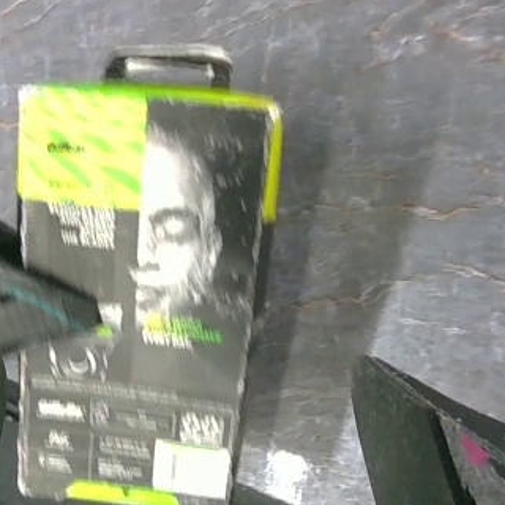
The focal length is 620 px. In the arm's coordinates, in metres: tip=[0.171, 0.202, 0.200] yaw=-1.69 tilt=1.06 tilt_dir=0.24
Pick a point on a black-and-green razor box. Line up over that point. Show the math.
Black-and-green razor box: pixel (147, 188)
Going straight down, the gripper lands at: (381, 353)
Gap right in the picture ≈ -0.057 m
Gap up in the picture ≈ 0.068 m
Picture right, in the arm's axes = (cos(yaw), sin(yaw)) = (cos(-1.69), sin(-1.69)) = (-0.119, -0.993)
Picture up, in the arm's axes = (-sin(yaw), cos(yaw)) = (0.993, -0.119)
Move = gap right × picture right + gap up × picture up = -0.057 × (-0.119, -0.993) + 0.068 × (0.993, -0.119) = (0.074, 0.049) m
Target = tip + move = (0.171, 0.202) + (0.074, 0.049) = (0.245, 0.251) m
Length of the move = √(0.074² + 0.049²) = 0.089 m
Lined up before the move (within 0.02 m)? 0.089 ≥ 0.02, so no
